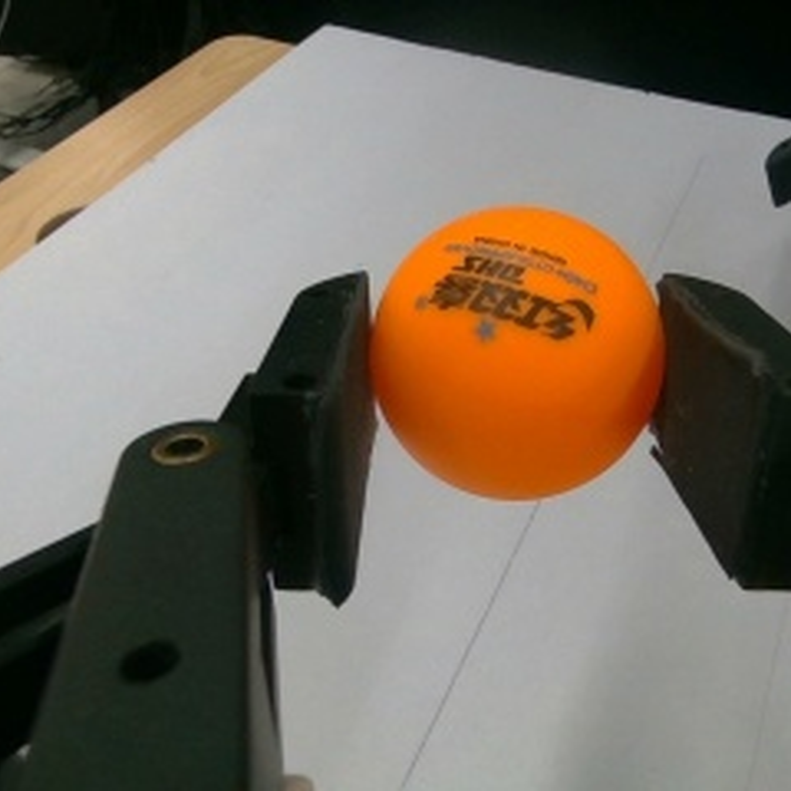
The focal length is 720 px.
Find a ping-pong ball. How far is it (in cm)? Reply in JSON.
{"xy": [519, 321], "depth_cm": 7.8}
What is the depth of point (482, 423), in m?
0.081
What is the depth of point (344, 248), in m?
0.372
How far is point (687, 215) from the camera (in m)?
0.386
